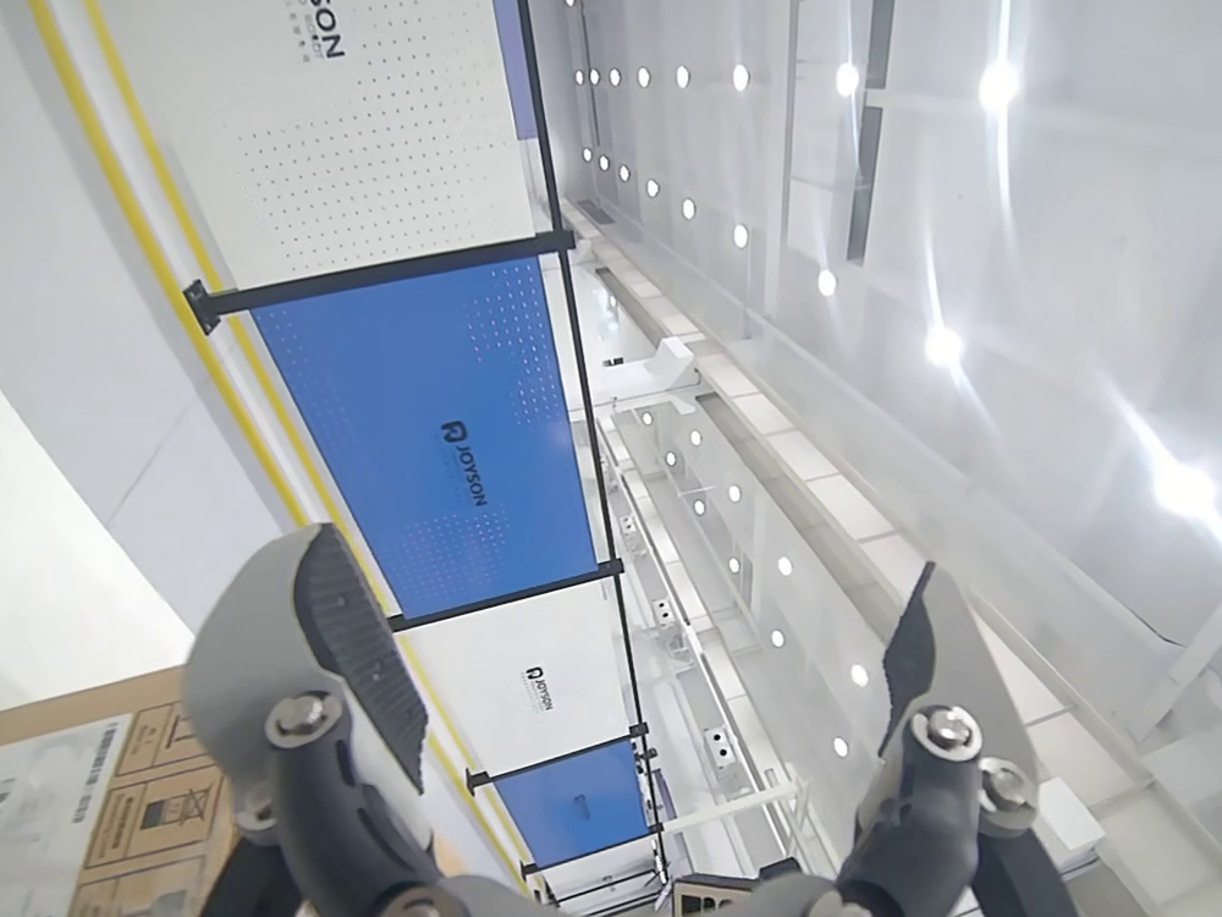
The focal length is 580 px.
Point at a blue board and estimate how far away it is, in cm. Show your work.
Pixel: (427, 393)
Edge pixels: (327, 464), (567, 416)
Size in pixels = √((567 − 327)² + (464 − 416)²) = 245 px
Actual size ≈ 92.5 cm
Distance = focal length × actual size ÷ size in pixels = 580 × 92.5 ÷ 245 = 219.0 cm
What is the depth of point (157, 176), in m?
1.57
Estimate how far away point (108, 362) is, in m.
1.26
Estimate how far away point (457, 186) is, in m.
1.74
